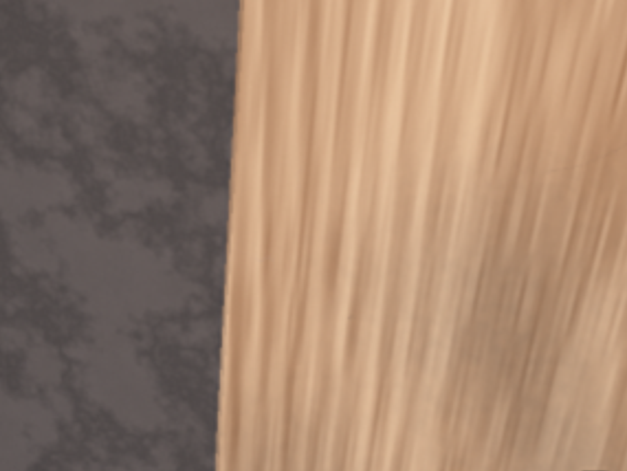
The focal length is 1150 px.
The spot at pixel [34, 309] sits 150.5 cm from the camera.
Measured from the camera, the spot at pixel [216, 258] is 140.5 cm away.
Judging by eye, the spot at pixel [3, 289] is 150.0 cm from the camera.
Between the spot at pixel [3, 289] and the spot at pixel [410, 320], the distance is 117.0 cm.
